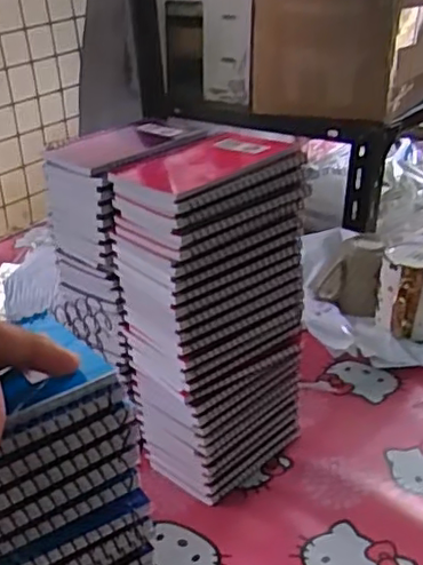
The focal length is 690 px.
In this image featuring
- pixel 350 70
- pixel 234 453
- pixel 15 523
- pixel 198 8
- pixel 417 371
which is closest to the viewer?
pixel 15 523

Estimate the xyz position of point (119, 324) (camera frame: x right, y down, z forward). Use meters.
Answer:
(-0.083, 0.038, 0.614)

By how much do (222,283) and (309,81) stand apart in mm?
608

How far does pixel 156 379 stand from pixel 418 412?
11.46 inches

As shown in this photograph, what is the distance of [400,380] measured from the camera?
763 mm

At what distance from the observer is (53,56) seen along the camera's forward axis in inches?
48.09

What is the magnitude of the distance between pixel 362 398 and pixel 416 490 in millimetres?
136

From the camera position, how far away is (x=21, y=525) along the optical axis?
11.10 inches

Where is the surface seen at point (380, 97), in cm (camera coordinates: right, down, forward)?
(23.1, -25.3, 102.7)

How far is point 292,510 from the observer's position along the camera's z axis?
597 millimetres

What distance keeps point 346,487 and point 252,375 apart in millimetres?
138

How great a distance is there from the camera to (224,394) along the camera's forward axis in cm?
58.1

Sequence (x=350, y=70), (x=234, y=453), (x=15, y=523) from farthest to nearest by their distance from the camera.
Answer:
1. (x=350, y=70)
2. (x=234, y=453)
3. (x=15, y=523)

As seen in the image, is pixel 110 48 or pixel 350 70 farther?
pixel 110 48

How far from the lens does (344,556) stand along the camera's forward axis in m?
0.551

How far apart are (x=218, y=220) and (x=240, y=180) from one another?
0.034 meters

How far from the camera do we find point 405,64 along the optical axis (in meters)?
1.055

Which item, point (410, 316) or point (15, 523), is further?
point (410, 316)

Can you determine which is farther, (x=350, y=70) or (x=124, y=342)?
(x=350, y=70)

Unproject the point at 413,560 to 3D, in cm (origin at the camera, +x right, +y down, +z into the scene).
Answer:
(16.0, 22.3, 54.6)

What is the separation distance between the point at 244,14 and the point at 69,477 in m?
0.980

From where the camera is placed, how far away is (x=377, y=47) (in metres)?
0.993

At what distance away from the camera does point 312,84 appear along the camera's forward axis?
3.482 feet
